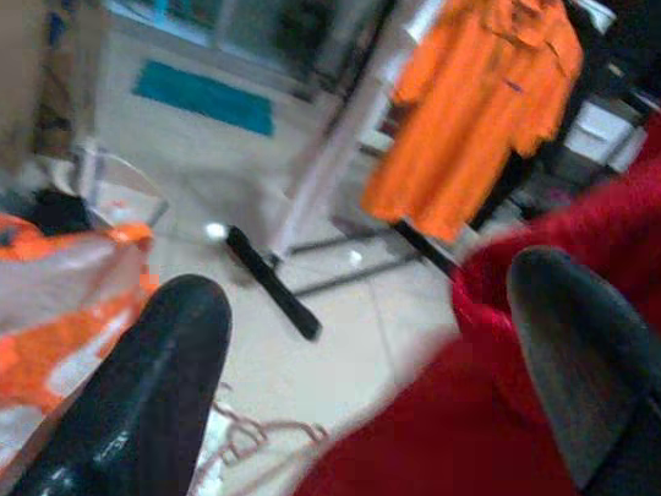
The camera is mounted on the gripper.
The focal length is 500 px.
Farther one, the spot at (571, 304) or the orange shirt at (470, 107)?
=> orange shirt at (470, 107)
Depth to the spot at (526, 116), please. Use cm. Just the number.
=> 124.0
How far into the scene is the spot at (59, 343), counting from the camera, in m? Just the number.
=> 0.596
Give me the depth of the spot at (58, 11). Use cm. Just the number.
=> 101.2
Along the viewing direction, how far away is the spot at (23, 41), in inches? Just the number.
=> 36.2
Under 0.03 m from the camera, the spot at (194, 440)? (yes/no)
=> no
